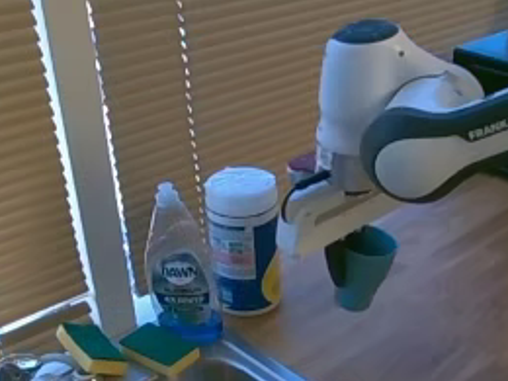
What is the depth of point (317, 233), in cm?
91.2
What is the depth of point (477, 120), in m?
0.71
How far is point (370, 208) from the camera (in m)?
0.96
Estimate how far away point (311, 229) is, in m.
0.90
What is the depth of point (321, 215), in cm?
90.3
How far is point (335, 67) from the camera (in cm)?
81.3
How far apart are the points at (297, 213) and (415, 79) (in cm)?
19.4
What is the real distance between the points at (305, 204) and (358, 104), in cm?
12.6
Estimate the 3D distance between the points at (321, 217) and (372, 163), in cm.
15.8
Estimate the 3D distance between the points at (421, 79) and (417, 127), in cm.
10.3
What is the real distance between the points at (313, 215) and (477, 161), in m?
0.22
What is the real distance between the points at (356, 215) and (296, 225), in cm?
9.6
